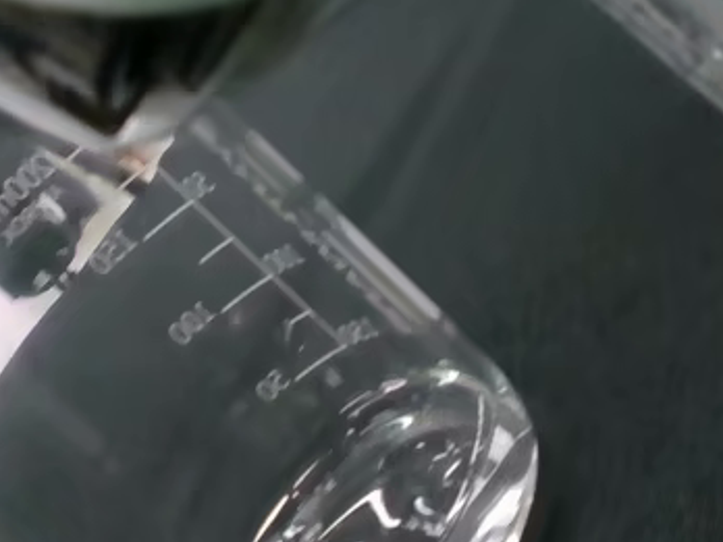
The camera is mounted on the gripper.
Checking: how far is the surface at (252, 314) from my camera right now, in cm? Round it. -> 20 cm.
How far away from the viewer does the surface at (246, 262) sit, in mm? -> 192 mm.
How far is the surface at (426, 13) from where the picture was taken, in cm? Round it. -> 41 cm.
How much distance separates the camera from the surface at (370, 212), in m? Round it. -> 0.30 m.
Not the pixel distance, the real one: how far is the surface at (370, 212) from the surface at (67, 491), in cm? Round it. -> 14 cm.
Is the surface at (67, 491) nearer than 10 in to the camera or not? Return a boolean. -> True
